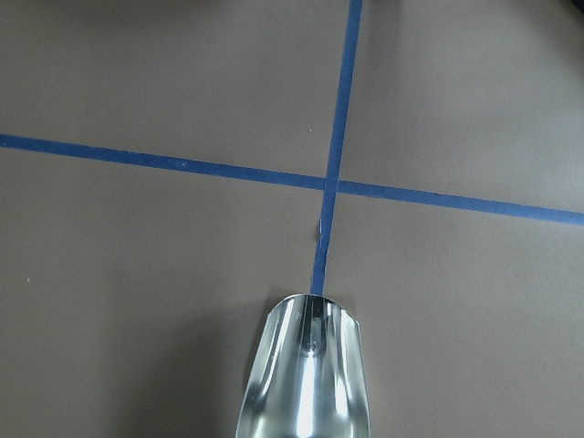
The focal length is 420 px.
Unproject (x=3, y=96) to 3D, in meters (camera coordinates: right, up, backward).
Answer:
(-0.226, 0.095, -0.327)

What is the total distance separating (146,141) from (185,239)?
0.083m

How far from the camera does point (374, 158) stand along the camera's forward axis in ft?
1.122

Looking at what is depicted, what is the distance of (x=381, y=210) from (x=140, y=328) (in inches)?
8.45

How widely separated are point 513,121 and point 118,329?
1.185 ft

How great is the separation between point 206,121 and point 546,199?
0.936 ft

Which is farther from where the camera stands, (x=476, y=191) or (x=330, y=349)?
(x=476, y=191)

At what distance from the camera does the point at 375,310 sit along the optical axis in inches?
13.51

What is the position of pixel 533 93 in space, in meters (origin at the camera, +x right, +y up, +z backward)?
(0.199, 0.103, -0.348)

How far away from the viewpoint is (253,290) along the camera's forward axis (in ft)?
1.109

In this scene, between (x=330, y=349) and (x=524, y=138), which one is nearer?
(x=330, y=349)

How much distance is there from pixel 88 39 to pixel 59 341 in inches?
9.38

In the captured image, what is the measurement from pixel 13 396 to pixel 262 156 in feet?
0.892

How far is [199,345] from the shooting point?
0.336 meters

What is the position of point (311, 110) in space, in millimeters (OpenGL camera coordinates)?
(15, 86, -339)

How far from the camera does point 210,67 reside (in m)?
0.335

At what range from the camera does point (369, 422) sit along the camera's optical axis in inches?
13.50

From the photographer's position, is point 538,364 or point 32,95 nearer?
point 32,95

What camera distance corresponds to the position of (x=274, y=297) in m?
0.339

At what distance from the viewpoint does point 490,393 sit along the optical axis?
348 millimetres

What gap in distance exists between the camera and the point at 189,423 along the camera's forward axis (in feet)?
1.101
